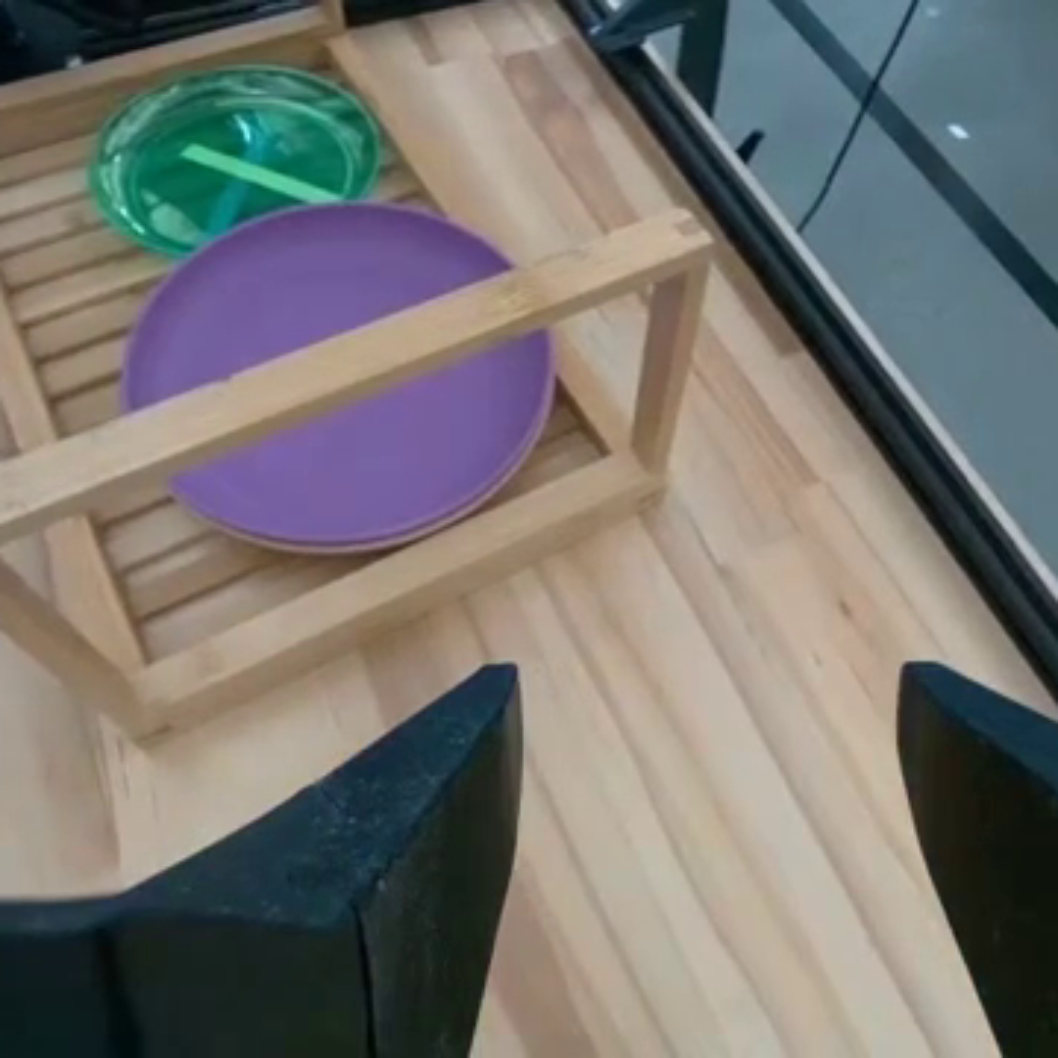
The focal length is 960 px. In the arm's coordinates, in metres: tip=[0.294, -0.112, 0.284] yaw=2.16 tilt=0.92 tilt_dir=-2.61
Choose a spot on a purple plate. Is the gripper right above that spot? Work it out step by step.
Purple plate: pixel (386, 468)
Going straight down, the gripper lands at: (607, 1005)
Gap right in the image ≈ -0.107 m
Gap up in the image ≈ 0.220 m
Image right, in the arm's axes = (cos(yaw), sin(yaw)) = (cos(2.16), sin(2.16)) = (-0.556, 0.831)
Image up, in the arm's axes = (-sin(yaw), cos(yaw)) = (-0.831, -0.556)
Move = gap right × image right + gap up × image up = -0.107 × (-0.556, 0.831) + 0.220 × (-0.831, -0.556) = (-0.123, -0.211) m
Goal = tip + move = (0.294, -0.112) + (-0.123, -0.211) = (0.171, -0.323) m
Distance to move = √((-0.123)² + (-0.211)²) = 0.244 m
Lined up (within 0.02 m)? 0.244 ≥ 0.02, so no
